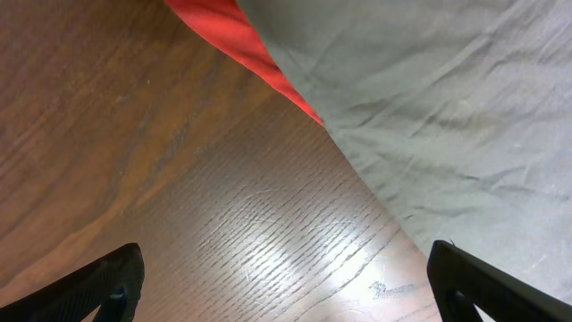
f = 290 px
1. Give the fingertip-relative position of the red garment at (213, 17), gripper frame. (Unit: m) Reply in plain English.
Estimate: 0.045 m to the left, 0.077 m up and 0.131 m forward.
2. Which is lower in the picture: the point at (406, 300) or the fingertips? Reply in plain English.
In the picture, the point at (406, 300) appears lower than the fingertips.
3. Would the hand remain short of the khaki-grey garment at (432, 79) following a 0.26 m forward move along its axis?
nope
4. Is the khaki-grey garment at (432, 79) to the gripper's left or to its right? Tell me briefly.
Looks like right.
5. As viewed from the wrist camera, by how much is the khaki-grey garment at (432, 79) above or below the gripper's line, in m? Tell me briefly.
Approximately 0.040 m up.
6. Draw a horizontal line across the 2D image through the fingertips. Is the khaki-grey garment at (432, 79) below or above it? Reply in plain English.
In the 2D image, the khaki-grey garment at (432, 79) is above the fingertips.
